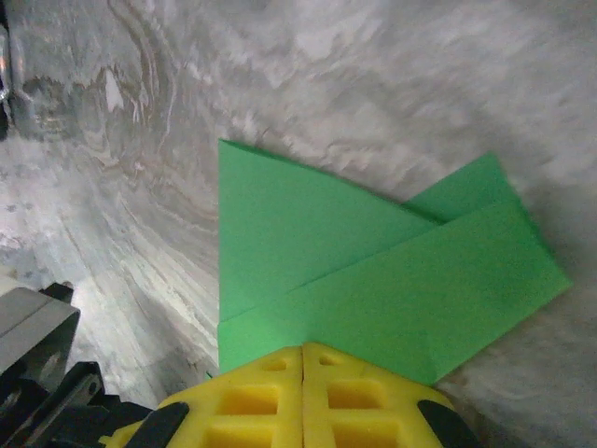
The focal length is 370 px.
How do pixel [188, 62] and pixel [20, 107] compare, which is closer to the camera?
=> Pixel [188, 62] is nearer.
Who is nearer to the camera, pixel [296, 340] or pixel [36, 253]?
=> Pixel [296, 340] sits closer.
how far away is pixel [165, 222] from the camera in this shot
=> Estimated at 0.150 m.
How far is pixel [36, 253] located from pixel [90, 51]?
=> Looks like 0.518 m.
